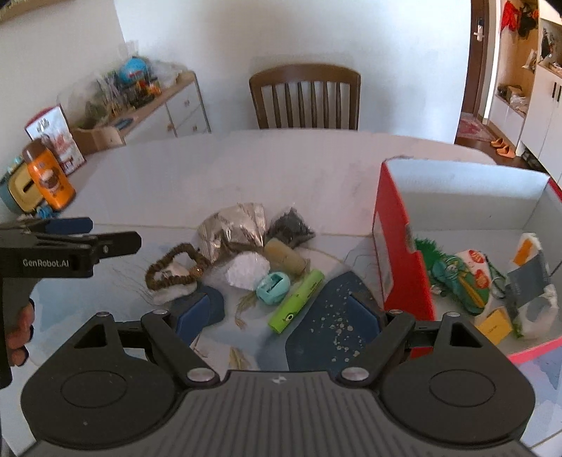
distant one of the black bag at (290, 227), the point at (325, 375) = the black bag at (290, 227)
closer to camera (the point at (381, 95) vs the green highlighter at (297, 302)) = the green highlighter at (297, 302)
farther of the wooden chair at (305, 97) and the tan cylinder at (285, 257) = the wooden chair
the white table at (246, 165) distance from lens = 0.471 meters
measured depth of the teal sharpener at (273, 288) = 0.272 meters
